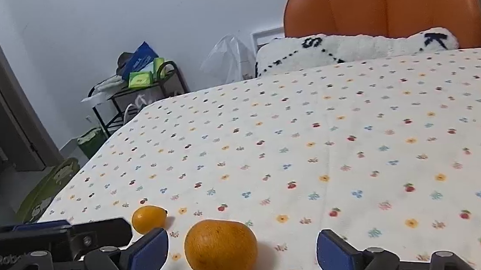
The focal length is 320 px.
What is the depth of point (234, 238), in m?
0.175
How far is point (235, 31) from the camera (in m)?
1.659
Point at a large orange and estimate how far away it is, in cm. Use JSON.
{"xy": [220, 250], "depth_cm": 17.2}
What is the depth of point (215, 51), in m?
1.489
